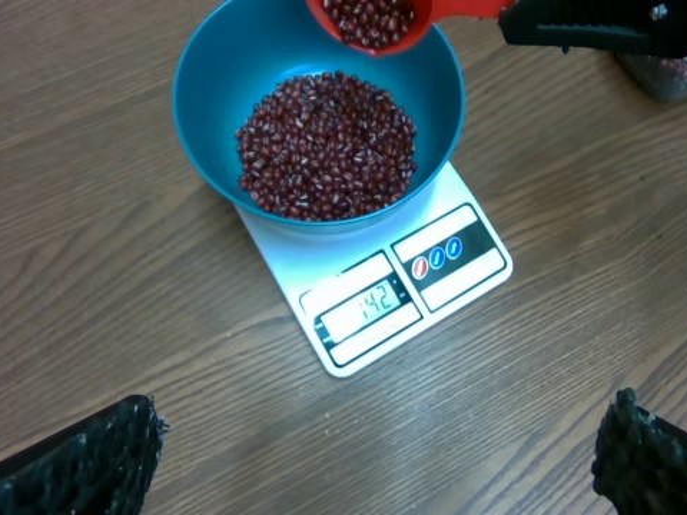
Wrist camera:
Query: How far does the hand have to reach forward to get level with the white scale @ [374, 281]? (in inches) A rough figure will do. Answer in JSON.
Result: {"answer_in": 8}
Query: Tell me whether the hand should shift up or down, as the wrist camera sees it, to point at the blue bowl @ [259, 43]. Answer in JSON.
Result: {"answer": "up"}
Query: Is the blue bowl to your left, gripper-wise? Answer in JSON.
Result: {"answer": true}
